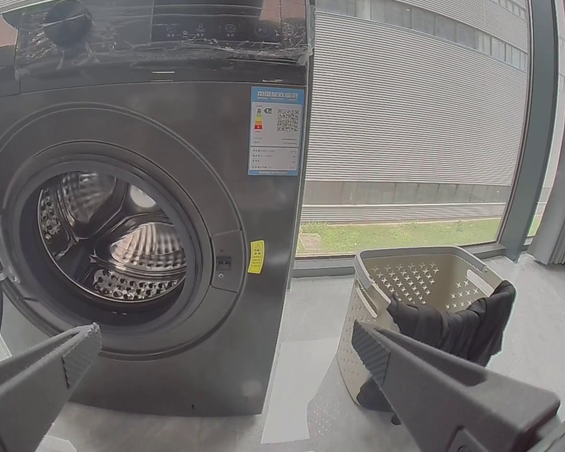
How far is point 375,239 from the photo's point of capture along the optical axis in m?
1.29

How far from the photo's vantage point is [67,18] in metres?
0.19

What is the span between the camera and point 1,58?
17.8cm

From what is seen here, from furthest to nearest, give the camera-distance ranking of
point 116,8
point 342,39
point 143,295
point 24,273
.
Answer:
point 342,39 > point 143,295 > point 24,273 > point 116,8

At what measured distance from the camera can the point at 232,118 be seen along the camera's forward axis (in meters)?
0.30

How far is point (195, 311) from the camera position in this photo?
41.8 centimetres

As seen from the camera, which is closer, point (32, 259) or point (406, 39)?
point (32, 259)

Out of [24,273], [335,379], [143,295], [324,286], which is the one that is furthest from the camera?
[324,286]

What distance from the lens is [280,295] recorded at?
433 millimetres

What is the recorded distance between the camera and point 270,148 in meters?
0.33

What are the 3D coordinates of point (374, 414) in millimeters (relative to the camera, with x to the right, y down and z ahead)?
(261, 495, 643)

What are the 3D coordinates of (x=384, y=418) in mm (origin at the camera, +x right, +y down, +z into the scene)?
(286, 503, 631)

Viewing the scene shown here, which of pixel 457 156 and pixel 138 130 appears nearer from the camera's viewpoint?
pixel 138 130

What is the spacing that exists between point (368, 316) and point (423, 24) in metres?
1.13

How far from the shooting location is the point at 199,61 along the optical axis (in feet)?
0.85

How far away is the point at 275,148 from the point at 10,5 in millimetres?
1273

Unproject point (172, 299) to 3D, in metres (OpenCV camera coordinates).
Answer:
(-0.195, 0.139, 0.459)

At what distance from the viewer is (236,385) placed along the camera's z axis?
519mm

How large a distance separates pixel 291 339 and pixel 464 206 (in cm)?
117.7

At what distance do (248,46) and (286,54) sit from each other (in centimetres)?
4.6

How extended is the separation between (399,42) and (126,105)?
3.623ft

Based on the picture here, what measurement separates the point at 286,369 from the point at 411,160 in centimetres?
96.9

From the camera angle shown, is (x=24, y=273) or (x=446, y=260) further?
(x=446, y=260)
